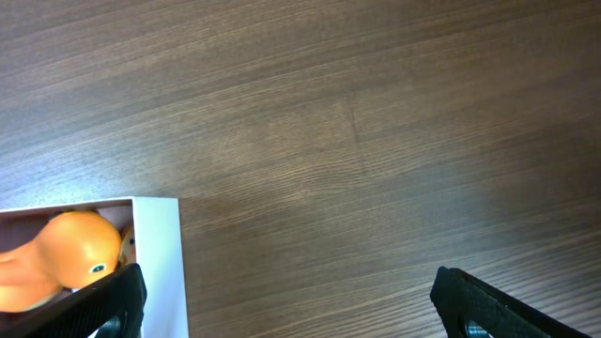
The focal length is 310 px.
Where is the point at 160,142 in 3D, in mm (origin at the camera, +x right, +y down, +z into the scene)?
(-156, -29, 345)

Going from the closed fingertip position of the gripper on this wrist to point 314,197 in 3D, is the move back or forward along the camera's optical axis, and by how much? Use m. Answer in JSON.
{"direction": "forward", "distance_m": 0.240}

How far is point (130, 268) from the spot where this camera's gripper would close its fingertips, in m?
0.05

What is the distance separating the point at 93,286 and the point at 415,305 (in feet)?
1.06

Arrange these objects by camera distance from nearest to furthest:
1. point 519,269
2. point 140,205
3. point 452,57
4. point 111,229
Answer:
1. point 140,205
2. point 111,229
3. point 519,269
4. point 452,57

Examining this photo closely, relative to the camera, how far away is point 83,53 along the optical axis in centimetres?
36.0

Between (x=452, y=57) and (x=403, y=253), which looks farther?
(x=452, y=57)

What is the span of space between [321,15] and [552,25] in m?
0.27

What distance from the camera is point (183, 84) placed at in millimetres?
354

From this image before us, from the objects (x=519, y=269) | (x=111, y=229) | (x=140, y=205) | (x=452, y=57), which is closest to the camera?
(x=140, y=205)

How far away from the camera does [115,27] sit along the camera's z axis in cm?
36.4

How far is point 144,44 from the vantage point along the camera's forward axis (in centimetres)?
36.1

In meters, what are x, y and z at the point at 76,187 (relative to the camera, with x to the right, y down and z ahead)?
(-0.249, 0.022, 0.340)

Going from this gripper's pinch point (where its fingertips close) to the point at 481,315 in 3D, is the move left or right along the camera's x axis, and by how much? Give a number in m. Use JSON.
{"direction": "right", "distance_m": 0.046}

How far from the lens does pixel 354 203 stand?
1.094 feet

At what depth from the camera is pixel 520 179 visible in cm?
33.4

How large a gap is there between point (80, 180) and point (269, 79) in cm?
24.3

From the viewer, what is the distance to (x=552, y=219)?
0.33 metres

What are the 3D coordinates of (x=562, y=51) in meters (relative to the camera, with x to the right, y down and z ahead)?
(0.311, -0.137, 0.353)

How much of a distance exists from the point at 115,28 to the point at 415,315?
0.47 meters

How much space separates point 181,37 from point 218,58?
0.05 meters

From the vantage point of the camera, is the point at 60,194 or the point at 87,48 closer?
the point at 60,194

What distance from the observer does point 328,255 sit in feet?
1.07

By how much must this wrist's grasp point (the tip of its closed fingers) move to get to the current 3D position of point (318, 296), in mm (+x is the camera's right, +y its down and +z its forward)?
(23, 101, 227)

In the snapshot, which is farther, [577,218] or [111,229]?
[577,218]

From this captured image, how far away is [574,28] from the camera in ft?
1.17

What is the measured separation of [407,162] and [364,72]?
0.11m
